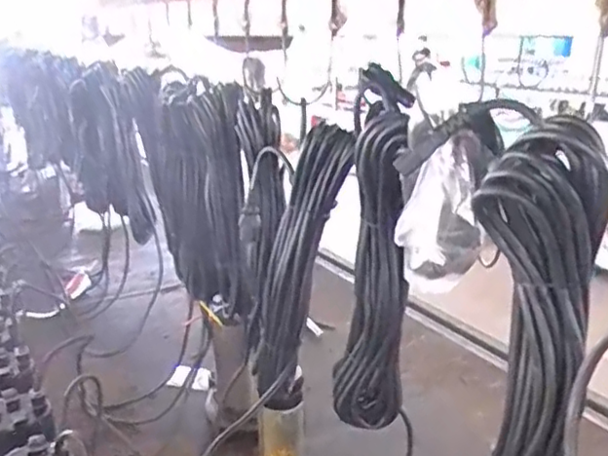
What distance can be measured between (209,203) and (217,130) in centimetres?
11.7

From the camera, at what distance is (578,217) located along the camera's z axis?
404mm

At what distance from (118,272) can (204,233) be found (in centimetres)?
89.5

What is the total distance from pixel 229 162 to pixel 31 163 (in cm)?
193.8

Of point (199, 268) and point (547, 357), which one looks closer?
point (547, 357)

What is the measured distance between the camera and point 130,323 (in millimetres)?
1540

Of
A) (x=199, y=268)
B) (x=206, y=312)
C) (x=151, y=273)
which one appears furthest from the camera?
(x=151, y=273)

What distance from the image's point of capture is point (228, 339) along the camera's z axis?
1.147 m

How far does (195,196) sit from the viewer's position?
0.982 metres

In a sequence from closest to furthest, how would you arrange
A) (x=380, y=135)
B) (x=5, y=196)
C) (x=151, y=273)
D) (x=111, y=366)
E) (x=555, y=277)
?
(x=555, y=277) < (x=380, y=135) < (x=111, y=366) < (x=151, y=273) < (x=5, y=196)

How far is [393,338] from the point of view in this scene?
649 mm

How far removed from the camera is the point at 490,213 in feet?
1.373

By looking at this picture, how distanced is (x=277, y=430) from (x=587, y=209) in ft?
2.391

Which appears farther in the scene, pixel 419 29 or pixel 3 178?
pixel 3 178

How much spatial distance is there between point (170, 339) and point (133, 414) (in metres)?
0.323

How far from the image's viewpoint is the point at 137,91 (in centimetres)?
115.8

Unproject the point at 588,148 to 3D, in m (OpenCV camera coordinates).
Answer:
(0.180, -0.050, 0.400)

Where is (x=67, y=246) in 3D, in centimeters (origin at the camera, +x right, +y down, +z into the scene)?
(-72.3, 5.5, 193.0)

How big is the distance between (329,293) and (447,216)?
1.384m

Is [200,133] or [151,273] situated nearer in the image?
[200,133]

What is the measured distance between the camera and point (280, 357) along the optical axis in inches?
28.89

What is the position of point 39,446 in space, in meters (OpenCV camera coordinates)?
(-0.308, 0.254, 0.733)
